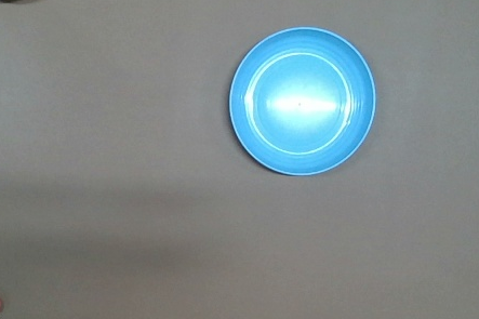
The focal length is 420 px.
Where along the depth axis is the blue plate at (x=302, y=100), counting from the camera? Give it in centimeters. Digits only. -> 57.9
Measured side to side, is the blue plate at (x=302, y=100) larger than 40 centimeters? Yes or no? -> no
